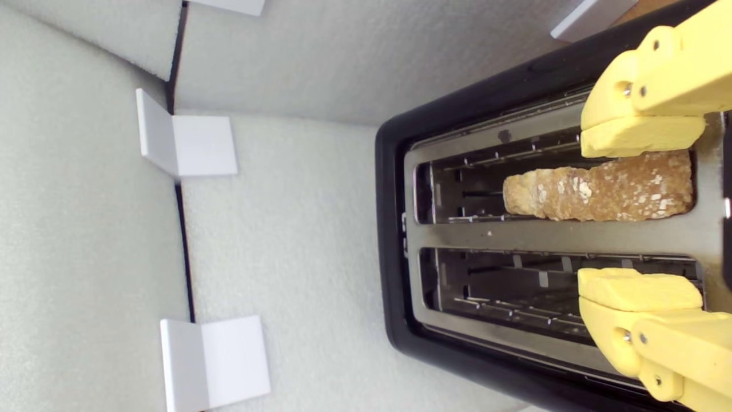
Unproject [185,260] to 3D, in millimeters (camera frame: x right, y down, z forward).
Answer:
(-169, 44, 426)

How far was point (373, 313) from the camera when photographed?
484mm

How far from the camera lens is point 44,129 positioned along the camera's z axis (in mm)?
317

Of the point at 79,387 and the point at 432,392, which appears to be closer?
the point at 79,387

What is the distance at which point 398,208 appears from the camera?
402mm

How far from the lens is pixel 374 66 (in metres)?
0.506

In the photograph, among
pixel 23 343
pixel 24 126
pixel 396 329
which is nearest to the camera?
pixel 23 343

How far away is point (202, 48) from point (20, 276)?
0.899 feet

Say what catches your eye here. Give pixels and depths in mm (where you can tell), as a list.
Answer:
- bread (606, 188)
- black toaster (395, 240): 404 mm

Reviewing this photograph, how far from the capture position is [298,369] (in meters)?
0.421

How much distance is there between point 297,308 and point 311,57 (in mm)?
276

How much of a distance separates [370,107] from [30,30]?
1.209 feet

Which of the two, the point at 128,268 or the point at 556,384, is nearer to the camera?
the point at 556,384

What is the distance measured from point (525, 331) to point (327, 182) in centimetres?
31.2

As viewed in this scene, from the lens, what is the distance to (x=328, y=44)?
45.9 centimetres

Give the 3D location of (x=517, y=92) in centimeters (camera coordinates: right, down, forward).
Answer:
(11.8, -8.9, 30.5)

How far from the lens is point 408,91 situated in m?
0.563

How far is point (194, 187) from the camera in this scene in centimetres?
46.3
